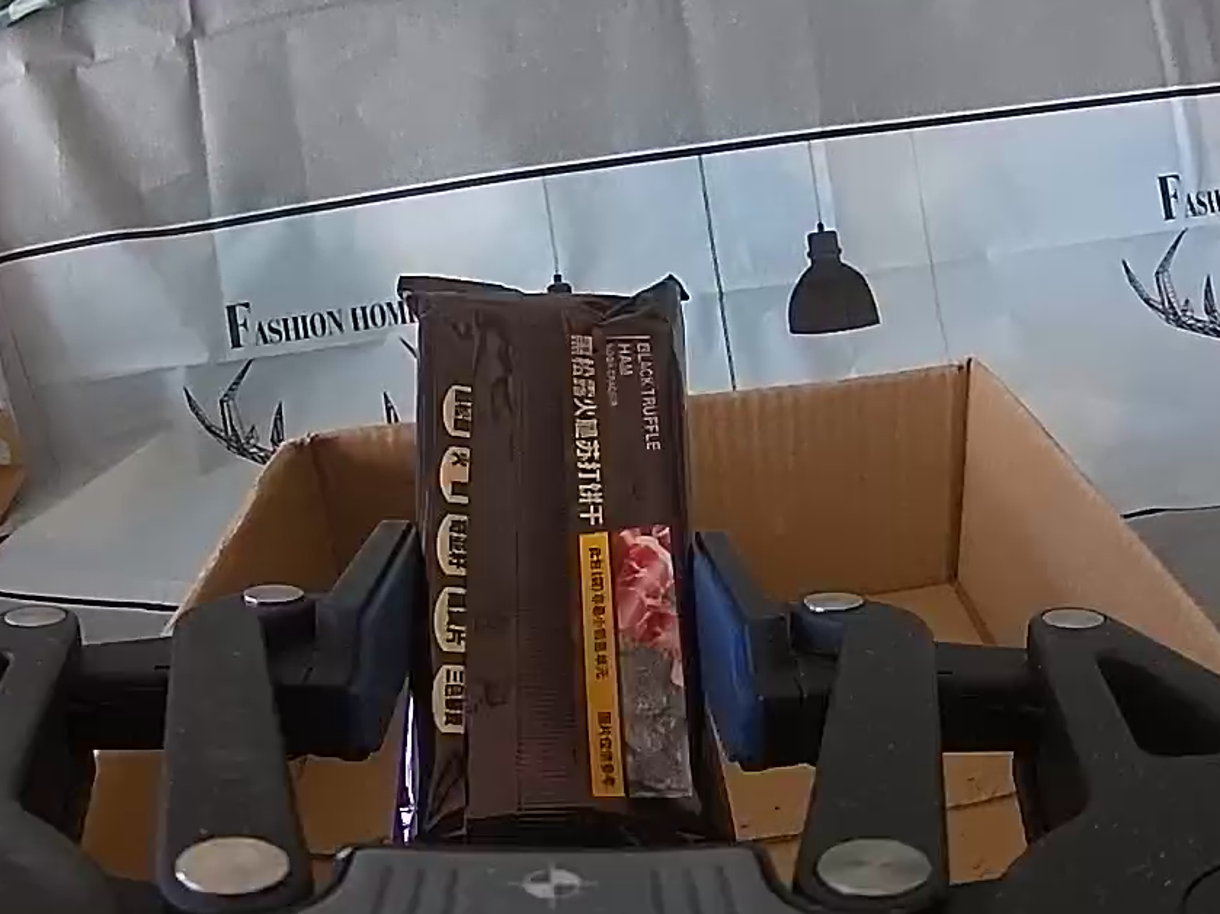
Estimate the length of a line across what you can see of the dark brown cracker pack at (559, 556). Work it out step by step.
Real size ≈ 3.2 cm
Opposite edges: (427, 561), (690, 552)
Size in pixels = √((690 - 427)² + (561 - 552)²) = 263 px
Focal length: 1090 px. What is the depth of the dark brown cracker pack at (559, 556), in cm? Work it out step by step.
Distance from the camera = focal length · real size / size in pixels = 1090 · 3.2 / 263 = 13.3 cm
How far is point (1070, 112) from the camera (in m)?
0.649
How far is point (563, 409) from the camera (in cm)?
14.5
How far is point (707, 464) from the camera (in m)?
0.426
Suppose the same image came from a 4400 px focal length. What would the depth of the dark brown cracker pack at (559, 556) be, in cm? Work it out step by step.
Distance from the camera = focal length · real size / size in pixels = 4400 · 3.2 / 263 = 53.5 cm
